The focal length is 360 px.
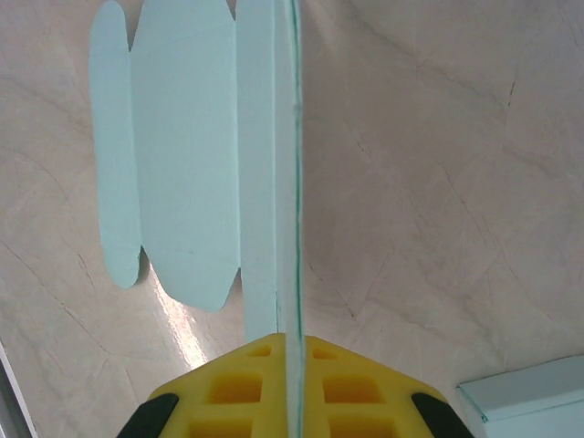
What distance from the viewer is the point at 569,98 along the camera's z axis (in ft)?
0.828

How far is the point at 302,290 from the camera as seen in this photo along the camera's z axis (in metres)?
0.270

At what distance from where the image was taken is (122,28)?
0.910 feet

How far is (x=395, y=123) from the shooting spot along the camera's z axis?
26.4cm

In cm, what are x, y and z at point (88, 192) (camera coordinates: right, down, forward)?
(-16.1, -2.3, 28.6)

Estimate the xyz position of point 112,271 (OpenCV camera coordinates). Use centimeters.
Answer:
(-14.0, 4.1, 28.5)

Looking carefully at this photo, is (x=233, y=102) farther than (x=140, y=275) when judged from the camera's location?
No

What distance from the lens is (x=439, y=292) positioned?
263 millimetres

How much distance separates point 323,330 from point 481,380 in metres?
0.119

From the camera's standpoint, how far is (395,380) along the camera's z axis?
67mm

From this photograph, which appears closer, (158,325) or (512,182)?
(512,182)

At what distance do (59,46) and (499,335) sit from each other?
40.7 cm

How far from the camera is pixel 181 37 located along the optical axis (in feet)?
0.859

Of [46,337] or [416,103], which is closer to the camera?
[416,103]

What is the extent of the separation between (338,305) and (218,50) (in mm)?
205

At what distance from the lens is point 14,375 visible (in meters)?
0.294

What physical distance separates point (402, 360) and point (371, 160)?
15.1 cm

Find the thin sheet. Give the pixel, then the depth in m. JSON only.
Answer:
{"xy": [183, 174], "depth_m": 0.267}
